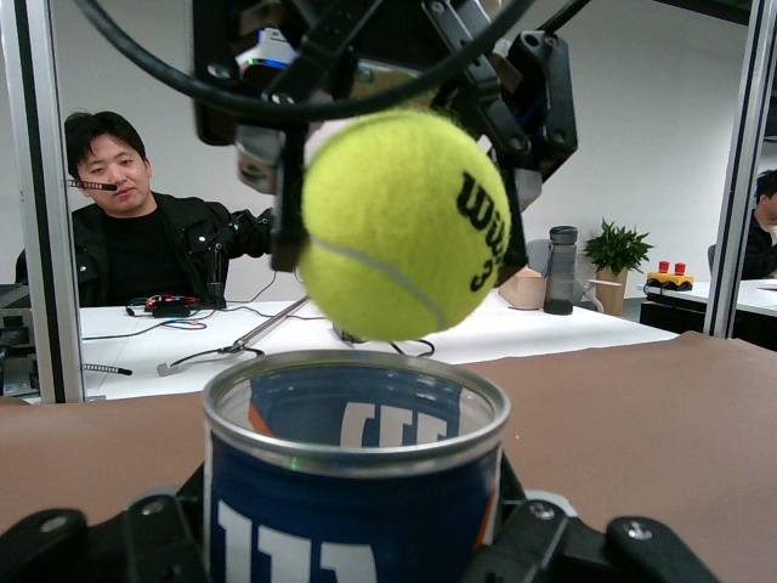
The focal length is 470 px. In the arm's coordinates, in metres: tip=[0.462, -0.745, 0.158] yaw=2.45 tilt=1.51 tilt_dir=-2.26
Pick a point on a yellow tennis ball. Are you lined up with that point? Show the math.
Yellow tennis ball: pixel (401, 224)
Where the gripper would land if lowered straight down: (362, 474)
Error right in the picture ~ 0.010 m
Error up in the picture ~ -0.020 m (as if seen from straight overhead; perspective puts the point's pixel above the landing spot)
Picture right, in the arm's axes = (cos(yaw), sin(yaw)) = (cos(2.45), sin(2.45)) = (-0.770, 0.638)
Picture up, in the arm's axes = (-sin(yaw), cos(yaw)) = (-0.638, -0.770)
Move = error right * picture right + error up * picture up = 0.010 * (-0.770, 0.638) + (-0.020) * (-0.638, -0.770) = (0.005, 0.022) m
Target = tip + move = (0.462, -0.745) + (0.005, 0.022) = (0.467, -0.723) m
Length of the move = sqrt(0.005**2 + 0.022**2) = 0.023 m
Lined up (within 0.02 m)? 0.023 >= 0.02, so no
